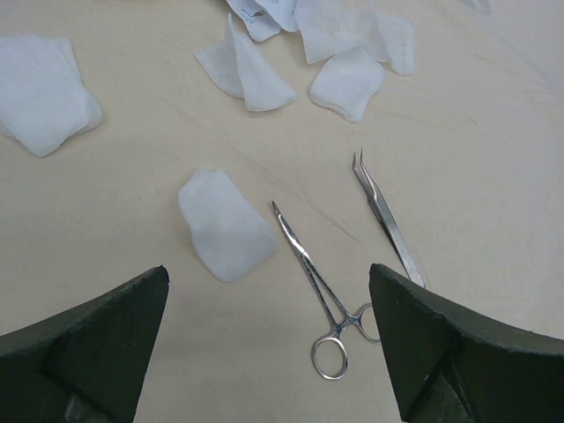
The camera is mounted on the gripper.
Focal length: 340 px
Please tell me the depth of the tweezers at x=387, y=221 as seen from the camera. 264 millimetres.
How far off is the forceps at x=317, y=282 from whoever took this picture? 238 millimetres.
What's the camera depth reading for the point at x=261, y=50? 268 millimetres.
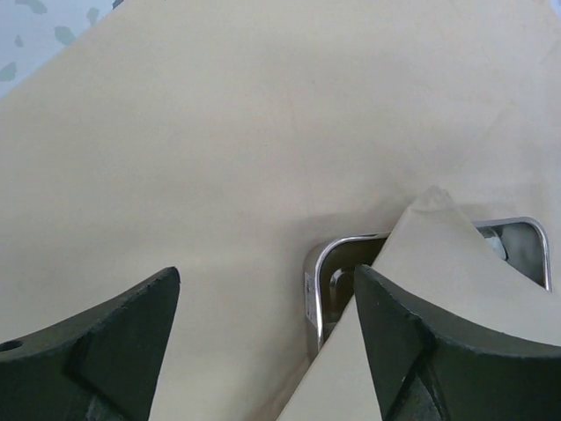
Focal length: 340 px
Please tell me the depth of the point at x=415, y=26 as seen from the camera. 334 millimetres.
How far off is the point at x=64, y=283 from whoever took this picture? 244 millimetres.
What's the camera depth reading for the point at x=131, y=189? 258 millimetres.
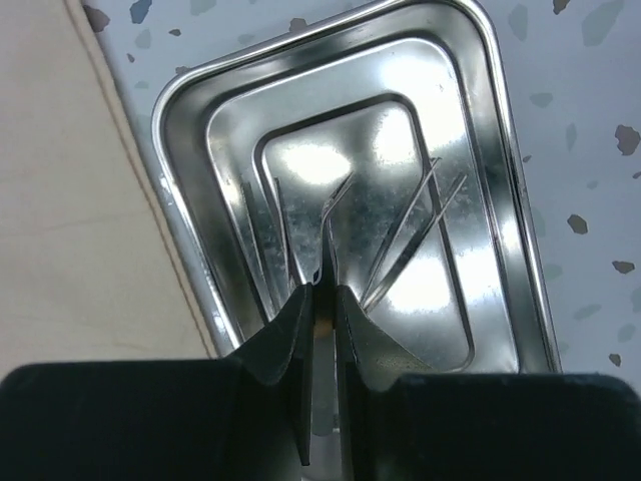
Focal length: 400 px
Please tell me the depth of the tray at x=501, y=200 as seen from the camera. 221 millimetres.
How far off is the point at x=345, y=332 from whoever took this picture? 100 millimetres.
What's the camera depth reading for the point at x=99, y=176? 230 millimetres.
